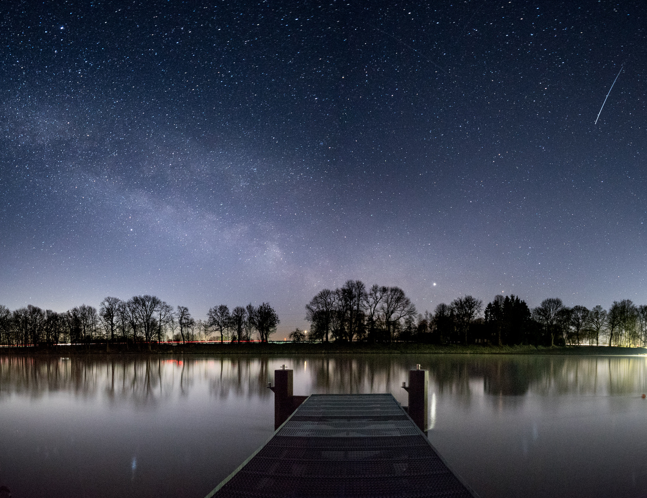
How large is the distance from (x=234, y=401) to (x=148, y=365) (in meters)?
24.8

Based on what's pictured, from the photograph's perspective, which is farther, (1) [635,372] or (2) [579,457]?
(1) [635,372]

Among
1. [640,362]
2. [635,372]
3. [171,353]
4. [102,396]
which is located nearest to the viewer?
[102,396]

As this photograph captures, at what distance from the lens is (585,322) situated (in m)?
68.5

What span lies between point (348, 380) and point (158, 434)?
502 inches

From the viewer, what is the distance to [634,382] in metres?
25.2

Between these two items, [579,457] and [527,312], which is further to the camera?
[527,312]

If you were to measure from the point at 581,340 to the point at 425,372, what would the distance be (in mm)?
71112

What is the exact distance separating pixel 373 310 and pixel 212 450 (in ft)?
166

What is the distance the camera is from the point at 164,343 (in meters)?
69.3

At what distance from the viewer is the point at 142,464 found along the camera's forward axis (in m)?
9.55

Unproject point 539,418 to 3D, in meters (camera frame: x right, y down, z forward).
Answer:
(7.53, 5.92, 14.28)

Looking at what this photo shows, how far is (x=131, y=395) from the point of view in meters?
19.9

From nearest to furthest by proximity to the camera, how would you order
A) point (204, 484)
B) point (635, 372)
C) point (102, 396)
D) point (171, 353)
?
1. point (204, 484)
2. point (102, 396)
3. point (635, 372)
4. point (171, 353)

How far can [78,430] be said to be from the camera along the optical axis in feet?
43.2

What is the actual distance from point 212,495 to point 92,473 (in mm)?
6251

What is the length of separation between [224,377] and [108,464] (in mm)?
17999

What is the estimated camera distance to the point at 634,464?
9.46m

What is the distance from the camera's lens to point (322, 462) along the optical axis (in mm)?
5693

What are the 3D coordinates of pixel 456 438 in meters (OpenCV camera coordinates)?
(3.75, 5.39, 11.60)

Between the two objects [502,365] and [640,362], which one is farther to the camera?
[640,362]

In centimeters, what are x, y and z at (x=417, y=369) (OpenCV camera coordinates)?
(254, 325, 1103)

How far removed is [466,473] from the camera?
8.90 m
